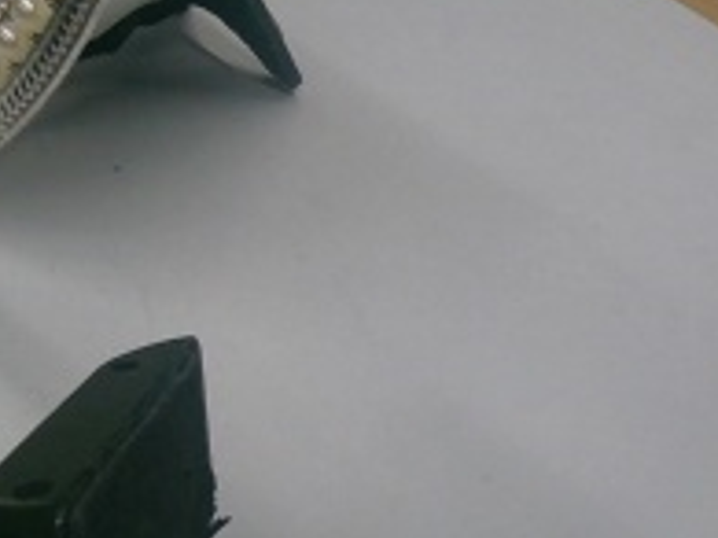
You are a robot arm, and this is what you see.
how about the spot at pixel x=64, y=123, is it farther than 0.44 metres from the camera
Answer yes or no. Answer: no
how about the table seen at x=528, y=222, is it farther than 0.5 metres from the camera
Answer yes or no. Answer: no
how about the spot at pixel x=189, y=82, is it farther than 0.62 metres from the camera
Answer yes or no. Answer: no
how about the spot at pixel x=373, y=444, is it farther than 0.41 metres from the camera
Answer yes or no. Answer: no
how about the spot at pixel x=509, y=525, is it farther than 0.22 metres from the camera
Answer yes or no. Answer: no
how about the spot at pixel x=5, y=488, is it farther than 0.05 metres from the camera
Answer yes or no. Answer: yes
